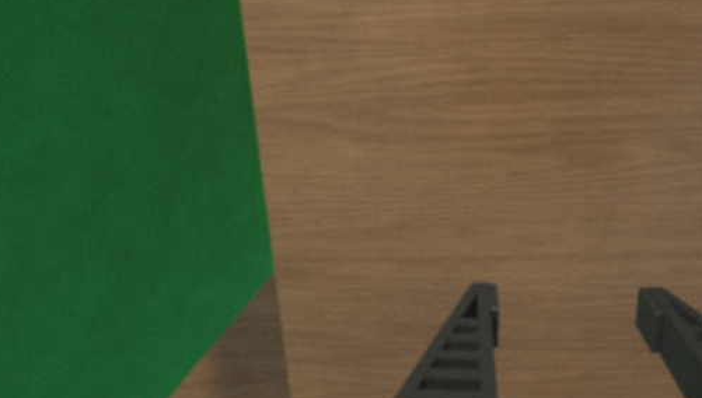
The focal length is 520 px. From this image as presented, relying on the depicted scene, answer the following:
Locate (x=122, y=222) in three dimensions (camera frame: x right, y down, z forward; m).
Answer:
(-0.242, 0.021, 0.629)

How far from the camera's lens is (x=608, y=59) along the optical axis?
203 mm

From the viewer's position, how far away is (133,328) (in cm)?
65.3

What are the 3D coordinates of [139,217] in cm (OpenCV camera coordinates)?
(-23.5, 1.7, 65.6)

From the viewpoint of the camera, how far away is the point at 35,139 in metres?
0.516

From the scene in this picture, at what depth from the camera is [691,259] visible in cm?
22.2

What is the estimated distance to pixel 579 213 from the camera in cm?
22.7

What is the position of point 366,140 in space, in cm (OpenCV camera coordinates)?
(0.9, -2.8, 24.1)

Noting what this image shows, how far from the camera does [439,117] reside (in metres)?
0.229

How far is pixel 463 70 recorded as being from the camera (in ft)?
0.721

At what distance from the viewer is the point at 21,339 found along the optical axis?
0.513 meters

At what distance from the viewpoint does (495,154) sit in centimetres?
22.8
